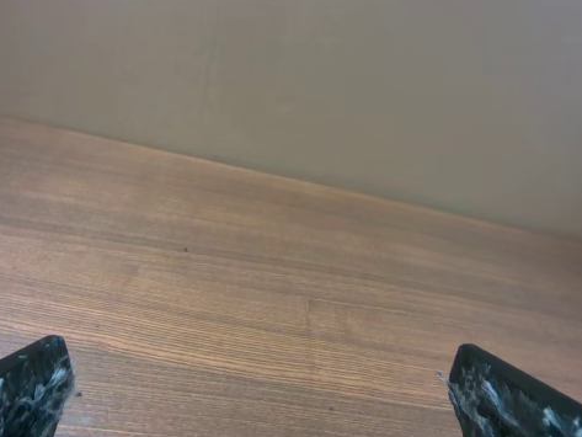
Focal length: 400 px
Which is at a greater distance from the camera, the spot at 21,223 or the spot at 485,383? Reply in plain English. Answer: Farther: the spot at 21,223
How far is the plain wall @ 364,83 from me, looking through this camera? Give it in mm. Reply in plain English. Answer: 581 mm, roughly.
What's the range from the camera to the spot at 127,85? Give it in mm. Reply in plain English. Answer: 564 mm or so.
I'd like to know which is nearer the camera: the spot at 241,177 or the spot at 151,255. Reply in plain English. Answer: I'd say the spot at 151,255.
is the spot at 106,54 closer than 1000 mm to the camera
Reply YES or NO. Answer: YES
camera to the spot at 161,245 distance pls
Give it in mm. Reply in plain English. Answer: I'd say 402 mm.
